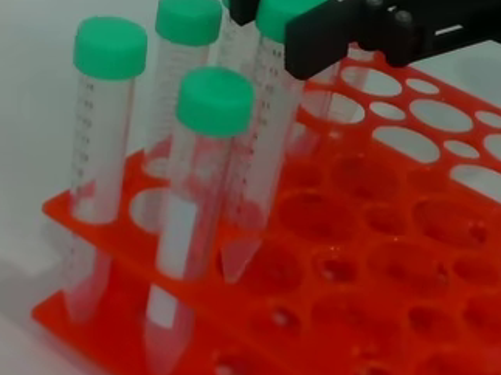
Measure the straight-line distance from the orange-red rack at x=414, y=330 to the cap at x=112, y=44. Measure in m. approx. 0.126 meters
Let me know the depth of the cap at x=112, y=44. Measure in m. approx. 0.263 meters
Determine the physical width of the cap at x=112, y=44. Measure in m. approx. 0.020 meters
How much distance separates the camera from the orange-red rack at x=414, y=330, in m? approx. 0.290 meters
